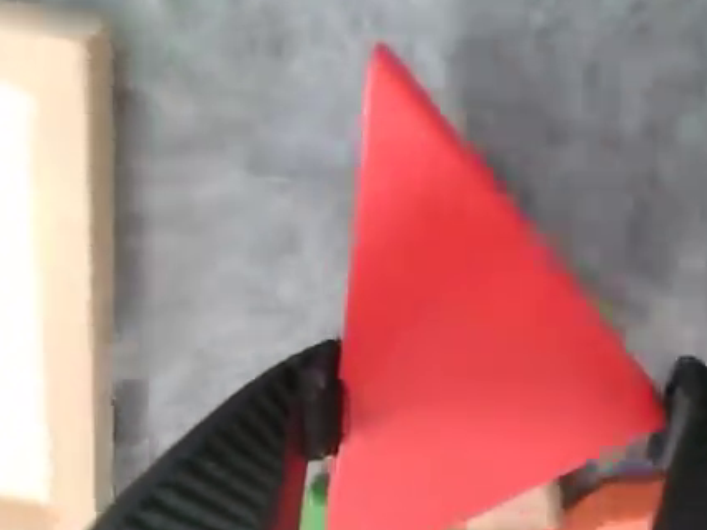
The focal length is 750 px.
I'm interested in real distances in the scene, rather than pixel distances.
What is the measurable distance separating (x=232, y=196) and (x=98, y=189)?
0.022 m

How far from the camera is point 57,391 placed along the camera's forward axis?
0.151 metres

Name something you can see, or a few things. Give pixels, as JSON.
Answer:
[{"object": "red triangle", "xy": [457, 330]}]

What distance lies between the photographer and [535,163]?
12.2 centimetres

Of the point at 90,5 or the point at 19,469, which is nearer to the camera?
the point at 90,5

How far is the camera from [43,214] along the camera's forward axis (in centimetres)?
13.1

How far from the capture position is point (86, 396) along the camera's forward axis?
0.491ft

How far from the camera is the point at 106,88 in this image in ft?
0.397

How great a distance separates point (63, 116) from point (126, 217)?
0.024 meters

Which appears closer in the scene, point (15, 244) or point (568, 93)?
point (568, 93)

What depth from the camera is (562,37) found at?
0.111 metres

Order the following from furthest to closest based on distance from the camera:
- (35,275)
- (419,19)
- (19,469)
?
1. (19,469)
2. (35,275)
3. (419,19)

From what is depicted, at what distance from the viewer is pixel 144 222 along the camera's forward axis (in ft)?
0.454

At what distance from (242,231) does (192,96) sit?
26mm

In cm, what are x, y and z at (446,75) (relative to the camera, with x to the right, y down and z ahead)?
(1.5, -3.0, 11.7)

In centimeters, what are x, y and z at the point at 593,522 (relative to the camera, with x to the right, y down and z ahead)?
(4.8, 5.1, 14.8)

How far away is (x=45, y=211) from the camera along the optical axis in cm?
13.0
